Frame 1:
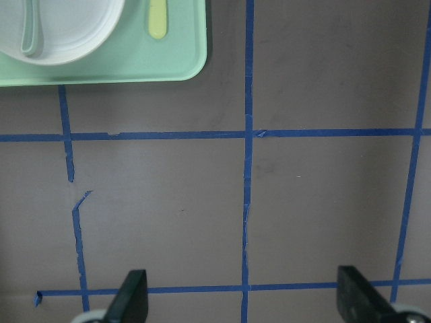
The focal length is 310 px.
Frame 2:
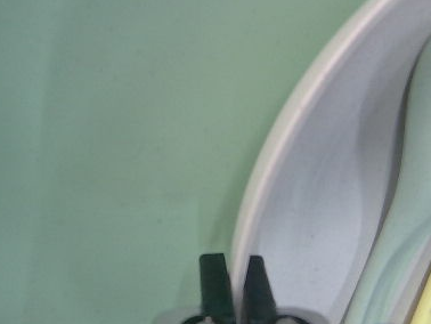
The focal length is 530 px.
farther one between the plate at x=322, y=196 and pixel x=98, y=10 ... The plate at x=322, y=196.
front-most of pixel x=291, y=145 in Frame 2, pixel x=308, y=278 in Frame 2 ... Pixel x=291, y=145 in Frame 2.
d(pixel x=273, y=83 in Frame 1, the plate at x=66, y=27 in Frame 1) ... 10.4 inches.
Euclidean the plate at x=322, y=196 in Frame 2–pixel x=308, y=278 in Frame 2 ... 1.2 inches.
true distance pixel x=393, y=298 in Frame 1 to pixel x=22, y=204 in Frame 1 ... 22.7 inches.
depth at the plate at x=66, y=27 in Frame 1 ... 14.9 inches.
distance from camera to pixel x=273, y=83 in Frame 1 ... 16.1 inches.
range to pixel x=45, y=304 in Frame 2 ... 6.0 inches.
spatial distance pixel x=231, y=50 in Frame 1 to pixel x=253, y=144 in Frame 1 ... 4.9 inches.
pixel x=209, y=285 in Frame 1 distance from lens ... 18.7 inches.
